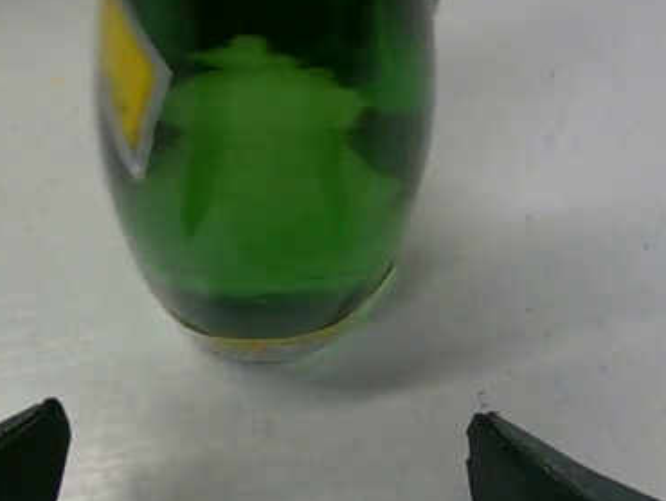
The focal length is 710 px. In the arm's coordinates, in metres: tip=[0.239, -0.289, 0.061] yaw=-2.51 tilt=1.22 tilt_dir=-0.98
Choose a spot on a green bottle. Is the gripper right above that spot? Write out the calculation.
Green bottle: at (269, 121)
Spot straight below the gripper: (255, 465)
Error right in the image ≈ -0.003 m
Error up in the image ≈ 0.031 m
Image right, in the arm's axes = (cos(yaw), sin(yaw)) = (cos(-2.51), sin(-2.51)) = (-0.807, -0.590)
Image up, in the arm's axes = (-sin(yaw), cos(yaw)) = (0.590, -0.807)
Move = error right × image right + error up × image up = -0.003 × (-0.807, -0.590) + 0.031 × (0.590, -0.807) = (0.021, -0.023) m
Target = tip + move = (0.239, -0.289) + (0.021, -0.023) = (0.260, -0.312) m
Distance to move = √(0.021² + (-0.023)²) = 0.031 m
Lined up (within 0.02 m)? 0.031 ≥ 0.02, so no
